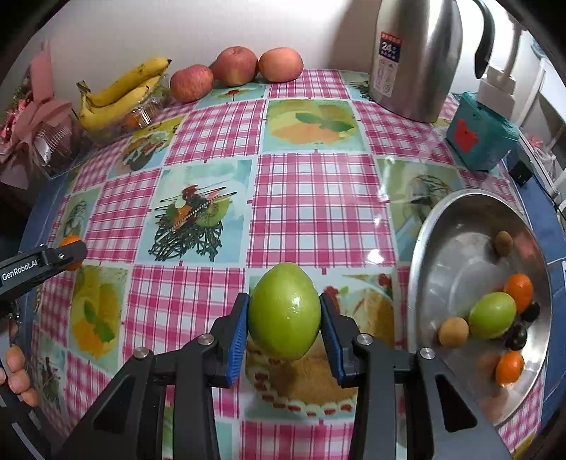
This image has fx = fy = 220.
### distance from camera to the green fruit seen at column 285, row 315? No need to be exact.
That's 0.09 meters.

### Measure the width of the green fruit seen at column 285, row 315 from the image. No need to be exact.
I'd estimate 0.03 meters.

